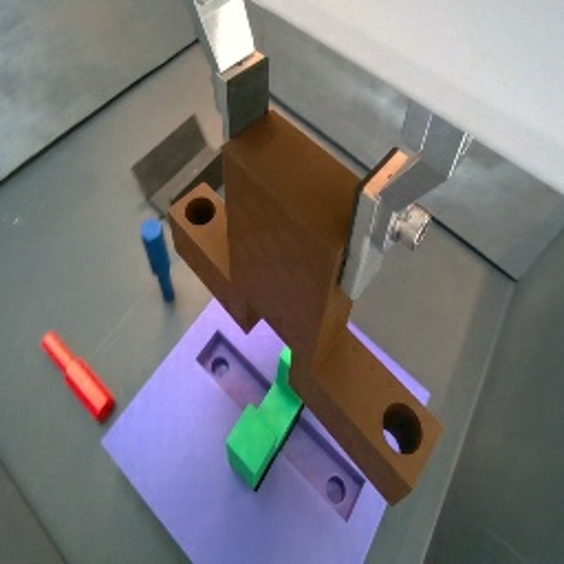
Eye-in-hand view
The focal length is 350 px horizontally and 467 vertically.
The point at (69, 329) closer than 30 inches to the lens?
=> yep
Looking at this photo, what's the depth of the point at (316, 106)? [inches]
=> about 22.8 inches
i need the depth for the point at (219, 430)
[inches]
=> about 12.8 inches
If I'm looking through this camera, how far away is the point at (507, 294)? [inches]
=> about 19.0 inches
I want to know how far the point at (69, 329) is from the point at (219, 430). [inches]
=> about 8.7 inches
